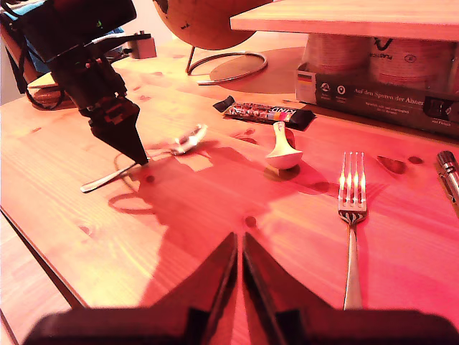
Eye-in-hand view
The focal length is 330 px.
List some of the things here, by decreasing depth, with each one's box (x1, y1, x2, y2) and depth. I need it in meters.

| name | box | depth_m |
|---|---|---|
| round metal stand | [186, 47, 268, 86] | 0.806 |
| orange globe | [153, 0, 273, 50] | 0.623 |
| string spool | [303, 34, 371, 75] | 0.481 |
| cardboard box | [295, 63, 459, 139] | 0.403 |
| string spool | [369, 37, 454, 92] | 0.398 |
| white plastic scoop | [265, 121, 303, 170] | 0.372 |
| wooden shelf board | [230, 0, 459, 41] | 0.339 |
| silver fork | [338, 152, 367, 310] | 0.325 |

